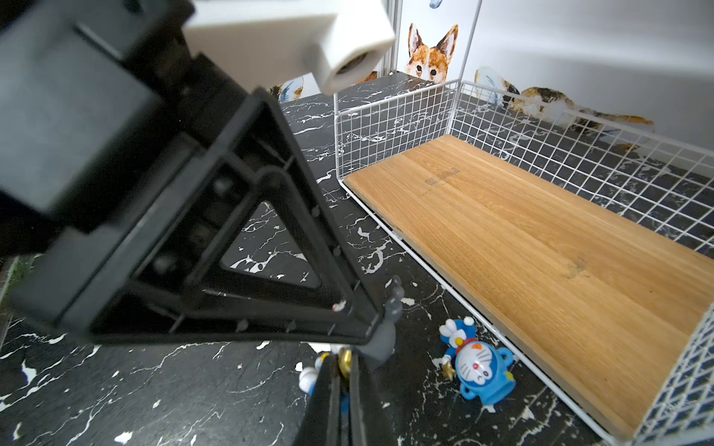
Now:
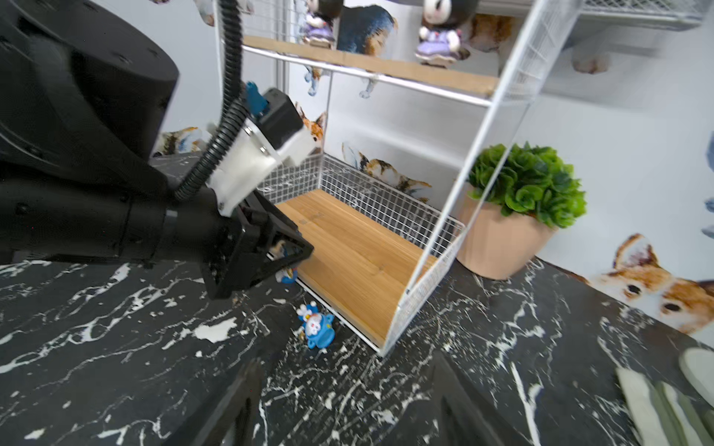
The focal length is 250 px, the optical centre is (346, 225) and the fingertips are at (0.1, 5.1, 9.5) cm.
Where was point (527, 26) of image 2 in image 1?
out of view
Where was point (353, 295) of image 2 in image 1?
[540, 316]
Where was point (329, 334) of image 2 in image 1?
[508, 389]
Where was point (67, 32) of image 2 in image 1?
out of view
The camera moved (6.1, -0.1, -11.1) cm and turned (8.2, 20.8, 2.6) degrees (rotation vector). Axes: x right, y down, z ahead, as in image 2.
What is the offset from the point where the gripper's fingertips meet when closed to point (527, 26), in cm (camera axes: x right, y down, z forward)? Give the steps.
Same point in image 1: out of view, so can't triangulate
Depth: about 12.3 cm
Right of the camera: about 8.9 cm
Down from the camera: about -9.2 cm
From the fingertips = (right, down, depth) - fingertips = (8.9, -9.2, 12.3) - (0.1, 5.1, 9.5) = (8.8, -14.3, 2.8) cm
Between the fingers? no
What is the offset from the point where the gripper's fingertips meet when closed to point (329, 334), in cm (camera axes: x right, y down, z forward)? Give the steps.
Same point in image 1: (508, 389)
Lens distortion: small
Without the rotation = (508, 389) rotated by (-8.2, -20.8, -2.6) degrees = (416, 408)
Shift in x = 416 - 329 = 87 px
Pixels from centre = 416 - 346 = 70 px
Depth = (focal length * move right - pixels from centre * move ahead) / shift = (250 * 6.1 - 70 * (-11.1)) / 87 = (1525 - (-777)) / 87 = 2302 / 87 = 26.5 cm
Right of the camera: about -1.8 cm
Down from the camera: about 10.7 cm
From the fingertips = (right, down, depth) - fingertips = (-1.8, 10.7, 26.5) - (0.1, 5.1, 9.5) = (-1.9, 5.6, 17.0) cm
Between the fingers? no
